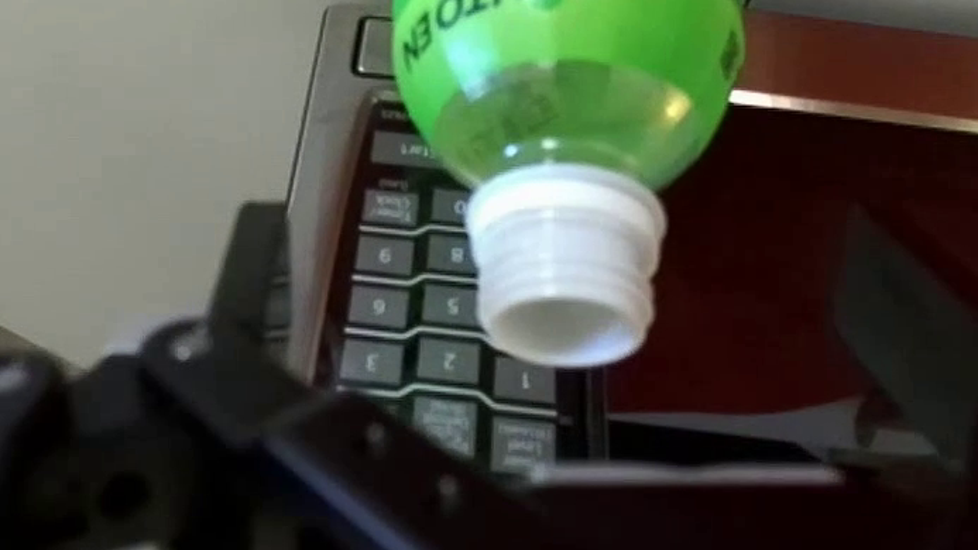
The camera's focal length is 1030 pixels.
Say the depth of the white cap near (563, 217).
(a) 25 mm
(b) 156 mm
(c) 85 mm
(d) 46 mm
b
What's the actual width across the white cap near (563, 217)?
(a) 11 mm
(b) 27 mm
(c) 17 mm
b
